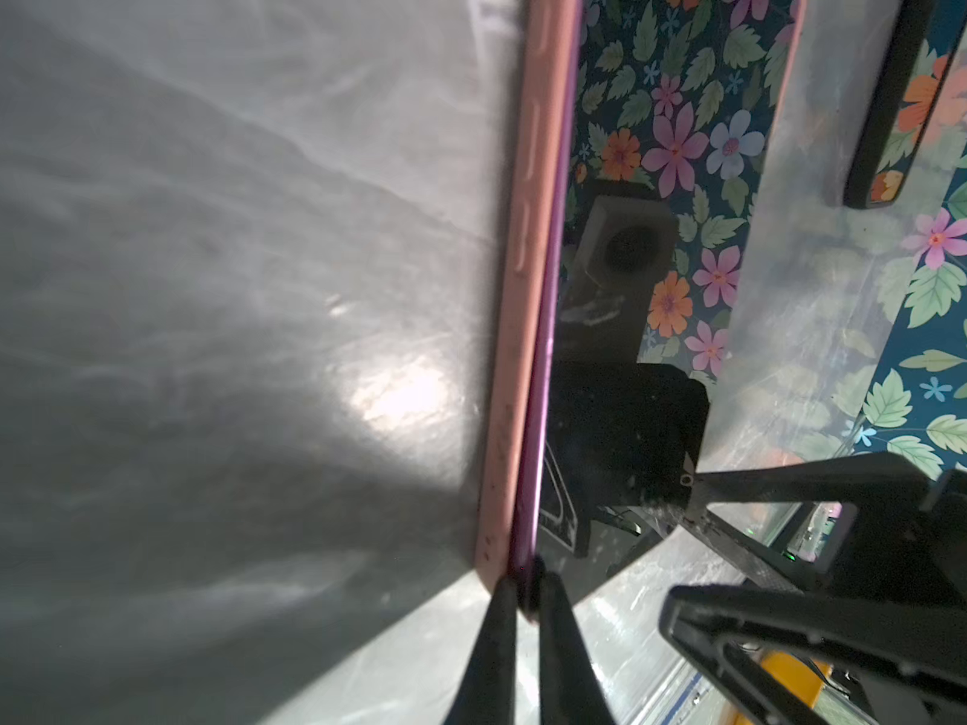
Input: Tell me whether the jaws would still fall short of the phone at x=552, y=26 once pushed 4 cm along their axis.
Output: Nope.
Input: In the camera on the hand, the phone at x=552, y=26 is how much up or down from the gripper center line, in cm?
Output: 10.4 cm up.
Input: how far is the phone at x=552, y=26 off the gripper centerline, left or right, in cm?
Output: 0.4 cm to the right.
